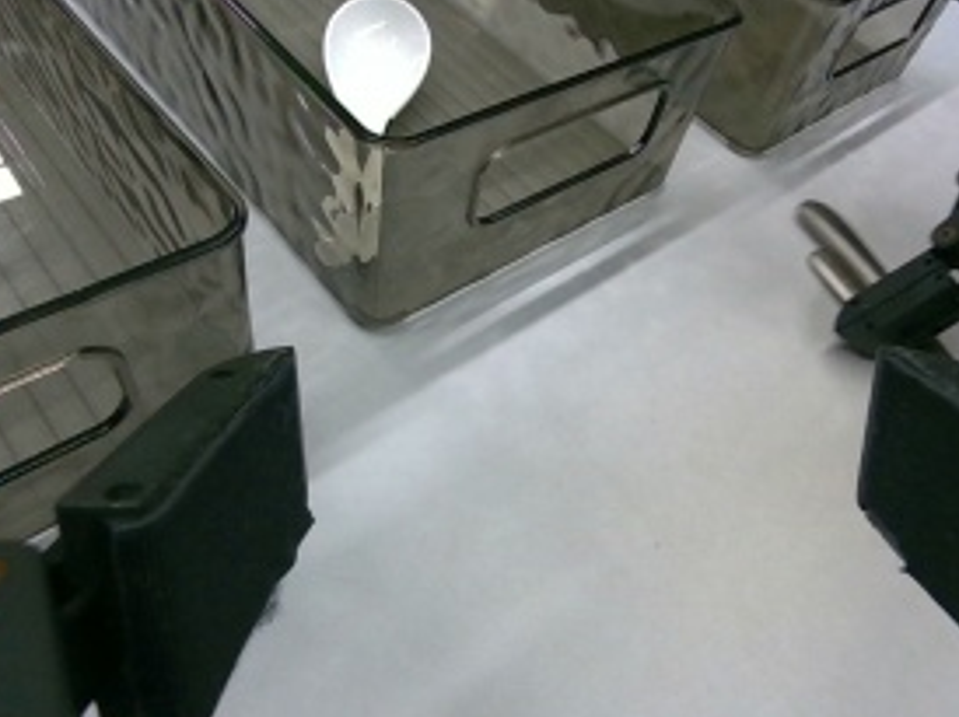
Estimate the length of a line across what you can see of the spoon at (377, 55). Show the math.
Physical span ≈ 4.7 cm
Edge pixels: (336, 13), (415, 93)
Span in pixels = sqrt((415 - 336)^2 + (93 - 13)^2) = 112 px
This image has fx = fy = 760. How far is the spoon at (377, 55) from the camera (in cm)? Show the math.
Depth = focal length * physical span / span in pixels = 760 * 4.7 / 112 = 31.9 cm
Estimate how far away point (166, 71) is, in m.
0.271
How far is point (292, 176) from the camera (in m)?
0.228
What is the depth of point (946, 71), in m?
0.430
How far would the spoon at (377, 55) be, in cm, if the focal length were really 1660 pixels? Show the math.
Depth = focal length * physical span / span in pixels = 1660 * 4.7 / 112 = 69.7 cm
